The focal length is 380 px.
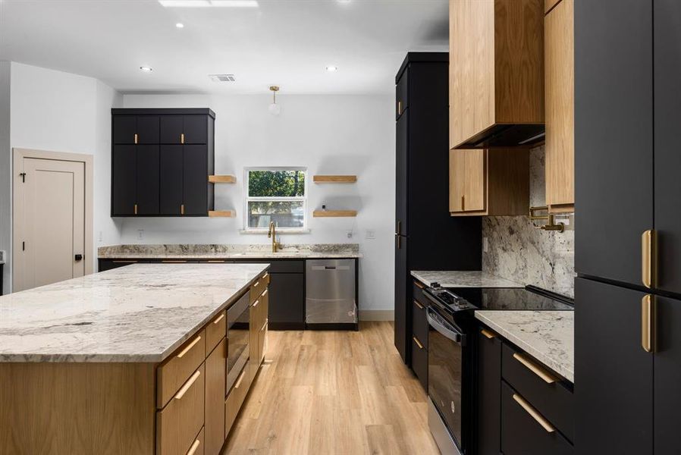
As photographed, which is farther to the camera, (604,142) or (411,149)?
(411,149)

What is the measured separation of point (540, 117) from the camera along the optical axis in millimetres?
1763

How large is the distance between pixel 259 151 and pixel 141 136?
1491mm

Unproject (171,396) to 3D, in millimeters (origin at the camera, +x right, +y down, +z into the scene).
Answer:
(-583, 586, 1323)

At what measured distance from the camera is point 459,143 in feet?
7.58

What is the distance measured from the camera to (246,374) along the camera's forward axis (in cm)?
267

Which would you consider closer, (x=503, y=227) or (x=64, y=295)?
(x=64, y=295)

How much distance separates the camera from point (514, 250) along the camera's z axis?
8.83 ft

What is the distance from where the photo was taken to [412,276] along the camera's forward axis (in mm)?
3164

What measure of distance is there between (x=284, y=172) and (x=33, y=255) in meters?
3.02

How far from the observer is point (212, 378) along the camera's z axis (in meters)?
1.85

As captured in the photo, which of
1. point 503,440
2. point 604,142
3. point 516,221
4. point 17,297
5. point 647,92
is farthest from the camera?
point 516,221

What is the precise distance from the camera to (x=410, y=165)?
313 cm

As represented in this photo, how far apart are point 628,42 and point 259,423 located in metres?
2.64

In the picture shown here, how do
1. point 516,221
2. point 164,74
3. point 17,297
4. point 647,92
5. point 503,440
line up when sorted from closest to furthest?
point 647,92
point 503,440
point 17,297
point 516,221
point 164,74

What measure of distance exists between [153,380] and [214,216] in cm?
400

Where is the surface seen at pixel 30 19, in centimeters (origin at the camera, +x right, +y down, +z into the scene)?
(-266, -179, 328)

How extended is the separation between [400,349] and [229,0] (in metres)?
3.25

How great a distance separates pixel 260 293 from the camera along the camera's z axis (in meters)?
3.16

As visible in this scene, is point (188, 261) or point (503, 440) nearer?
point (503, 440)

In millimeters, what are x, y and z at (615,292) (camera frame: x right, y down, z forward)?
(615, 145, 856)

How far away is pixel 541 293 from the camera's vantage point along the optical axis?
2199 mm

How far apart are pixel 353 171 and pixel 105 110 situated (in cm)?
322
